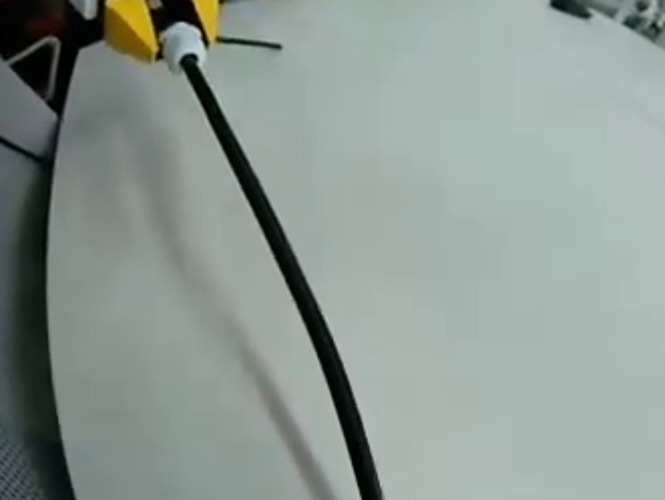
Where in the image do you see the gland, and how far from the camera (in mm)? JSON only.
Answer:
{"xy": [183, 49], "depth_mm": 173}

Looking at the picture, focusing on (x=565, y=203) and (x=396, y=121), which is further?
(x=396, y=121)

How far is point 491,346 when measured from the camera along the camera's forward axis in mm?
178

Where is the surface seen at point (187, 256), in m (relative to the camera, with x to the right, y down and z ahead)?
(-0.076, 0.001, 0.215)

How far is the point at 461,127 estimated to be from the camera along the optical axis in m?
0.310

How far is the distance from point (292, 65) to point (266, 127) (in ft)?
0.413

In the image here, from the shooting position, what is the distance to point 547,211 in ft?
0.807

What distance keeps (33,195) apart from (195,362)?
0.733 feet

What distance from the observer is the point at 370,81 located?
0.364 meters

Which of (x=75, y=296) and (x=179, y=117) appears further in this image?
(x=179, y=117)

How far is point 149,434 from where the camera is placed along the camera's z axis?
0.488 feet

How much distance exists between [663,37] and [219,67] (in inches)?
121.21

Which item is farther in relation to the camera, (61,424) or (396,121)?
(396,121)

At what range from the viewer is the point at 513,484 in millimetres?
134

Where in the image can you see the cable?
(298, 290)

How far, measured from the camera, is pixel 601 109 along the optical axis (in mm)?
375

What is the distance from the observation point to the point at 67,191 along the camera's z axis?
263 millimetres

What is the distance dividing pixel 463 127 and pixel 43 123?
0.384 m

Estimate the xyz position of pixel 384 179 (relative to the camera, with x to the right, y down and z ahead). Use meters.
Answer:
(0.031, -0.044, 0.260)
